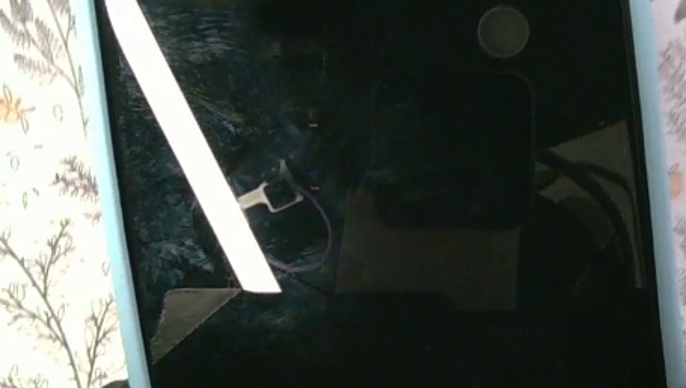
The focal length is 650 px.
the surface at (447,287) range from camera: 9 cm
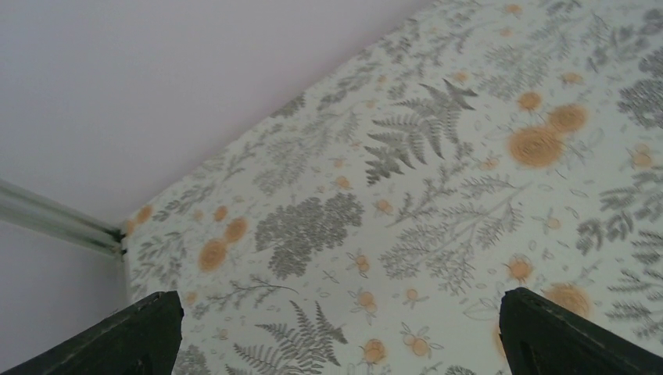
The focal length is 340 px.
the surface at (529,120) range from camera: 33 cm
